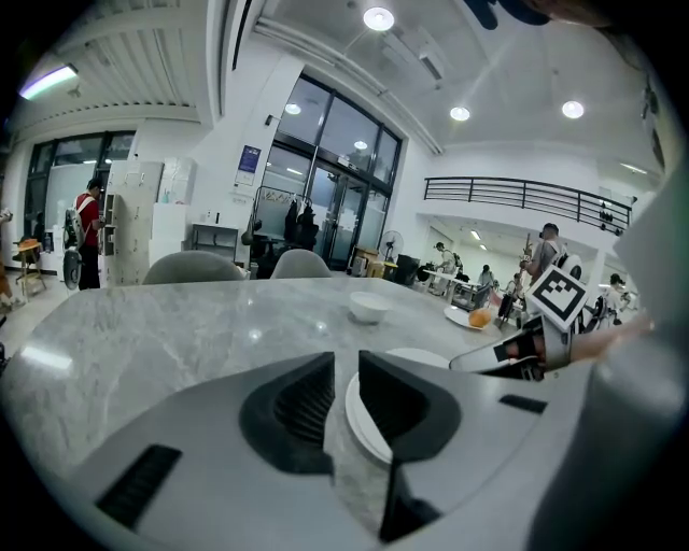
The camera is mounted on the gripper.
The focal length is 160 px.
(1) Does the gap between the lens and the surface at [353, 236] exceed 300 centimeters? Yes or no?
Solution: Yes.
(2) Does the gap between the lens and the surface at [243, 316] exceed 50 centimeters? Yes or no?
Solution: No.
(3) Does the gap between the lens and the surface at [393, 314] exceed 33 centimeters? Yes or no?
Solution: Yes.
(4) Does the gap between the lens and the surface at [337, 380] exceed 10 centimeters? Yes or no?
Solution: Yes.
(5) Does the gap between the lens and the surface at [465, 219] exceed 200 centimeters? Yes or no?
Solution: Yes.
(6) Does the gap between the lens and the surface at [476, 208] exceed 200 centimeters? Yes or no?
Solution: Yes.
